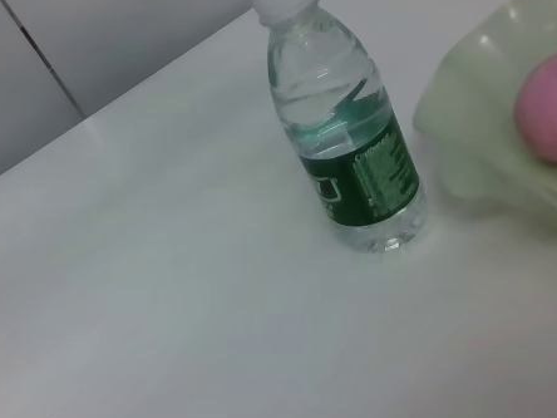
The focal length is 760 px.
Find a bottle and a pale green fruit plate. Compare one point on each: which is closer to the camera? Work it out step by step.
Bottle: pixel (329, 93), depth ≈ 39.9 cm
Pale green fruit plate: pixel (484, 162), depth ≈ 44.5 cm
Compare the depths: 39.9 < 44.5
Closer to the camera: bottle
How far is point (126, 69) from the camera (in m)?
0.843
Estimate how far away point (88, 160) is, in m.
0.732
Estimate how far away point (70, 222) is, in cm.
65.7
